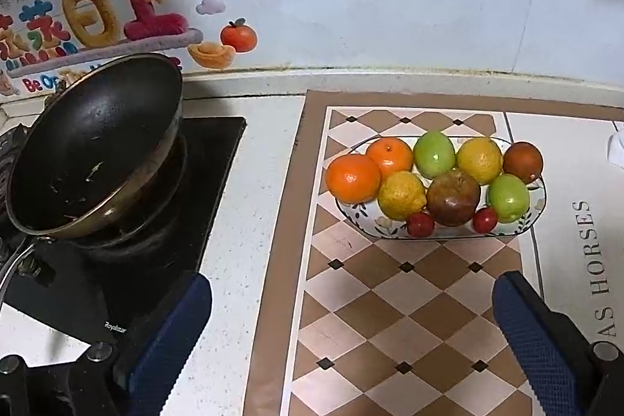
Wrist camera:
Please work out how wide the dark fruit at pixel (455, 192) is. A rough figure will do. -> Looks like 58 millimeters.
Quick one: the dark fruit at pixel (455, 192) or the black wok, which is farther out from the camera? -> The black wok sits farther back.
